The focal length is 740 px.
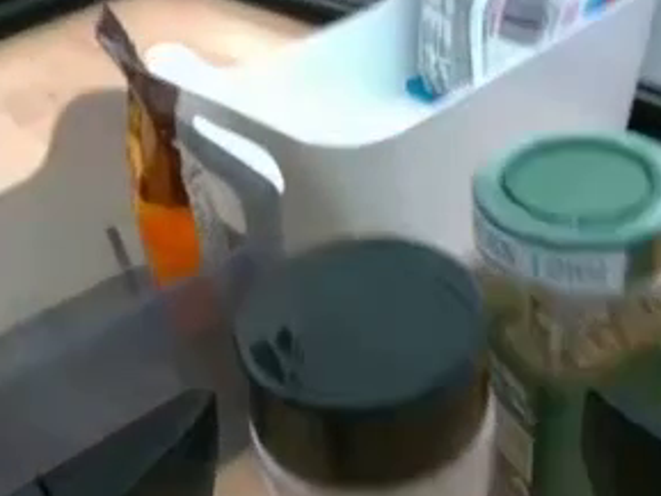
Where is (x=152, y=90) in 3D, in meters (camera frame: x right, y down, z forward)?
(-0.049, -0.043, 0.206)

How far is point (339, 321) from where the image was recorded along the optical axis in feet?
0.417

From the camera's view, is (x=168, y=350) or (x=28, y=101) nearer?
(x=168, y=350)

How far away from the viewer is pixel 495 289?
163mm

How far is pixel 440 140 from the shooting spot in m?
0.249

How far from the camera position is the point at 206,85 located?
0.326 m

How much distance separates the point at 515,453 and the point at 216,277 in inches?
3.88

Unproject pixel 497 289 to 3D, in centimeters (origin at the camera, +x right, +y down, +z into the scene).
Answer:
(3.7, 0.9, 16.2)

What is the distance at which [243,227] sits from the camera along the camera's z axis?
253mm

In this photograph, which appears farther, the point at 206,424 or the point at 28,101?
the point at 28,101

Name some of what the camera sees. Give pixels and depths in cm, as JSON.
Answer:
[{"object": "green-capped jar", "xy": [577, 321], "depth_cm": 15.5}, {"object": "black-capped jar", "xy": [369, 444], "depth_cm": 11.9}]

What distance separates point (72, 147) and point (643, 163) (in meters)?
0.220

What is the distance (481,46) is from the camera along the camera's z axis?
13.72 inches

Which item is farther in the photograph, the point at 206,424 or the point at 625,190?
the point at 625,190

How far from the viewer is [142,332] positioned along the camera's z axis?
21.0 centimetres

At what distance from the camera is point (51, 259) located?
312mm

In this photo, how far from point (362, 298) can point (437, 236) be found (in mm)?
138

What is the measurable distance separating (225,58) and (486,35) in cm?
22.9
